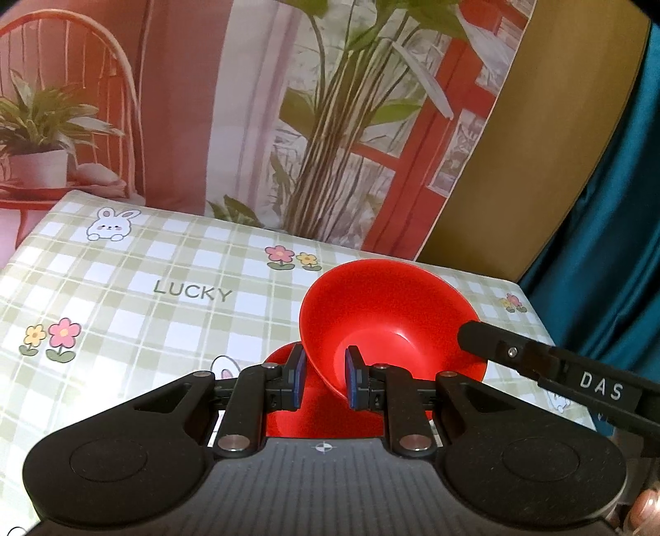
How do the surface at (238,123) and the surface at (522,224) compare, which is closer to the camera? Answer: surface at (238,123)
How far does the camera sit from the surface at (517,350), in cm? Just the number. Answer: 15.8
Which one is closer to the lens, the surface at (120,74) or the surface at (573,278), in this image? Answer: surface at (120,74)
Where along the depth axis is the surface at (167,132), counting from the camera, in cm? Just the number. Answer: 41.7
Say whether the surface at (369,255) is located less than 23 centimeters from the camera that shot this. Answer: Nope
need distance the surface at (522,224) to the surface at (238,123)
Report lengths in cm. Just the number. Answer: 64.3
